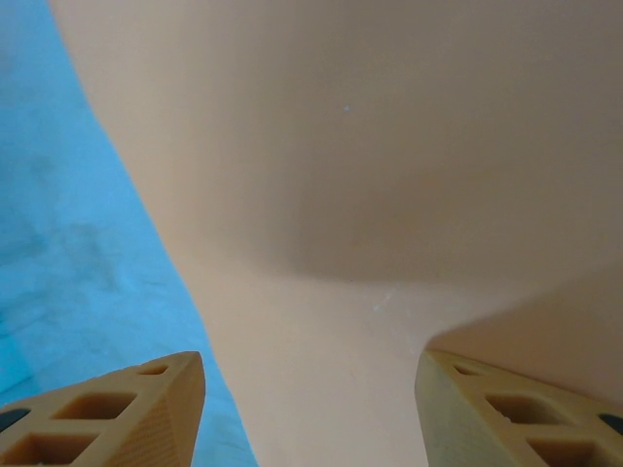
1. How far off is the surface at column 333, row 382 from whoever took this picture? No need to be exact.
Relative to the camera, the surface at column 333, row 382 sits at a depth of 5 inches.
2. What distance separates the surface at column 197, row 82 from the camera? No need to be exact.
Relative to the camera, the surface at column 197, row 82 sits at a depth of 4 inches.
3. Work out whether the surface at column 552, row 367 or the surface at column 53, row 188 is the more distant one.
From the camera's viewpoint, the farther of the surface at column 552, row 367 and the surface at column 53, row 188 is the surface at column 53, row 188.
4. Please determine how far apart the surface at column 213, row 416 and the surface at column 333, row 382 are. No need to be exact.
The estimated distance from the surface at column 333, row 382 to the surface at column 213, row 416 is 4 inches.
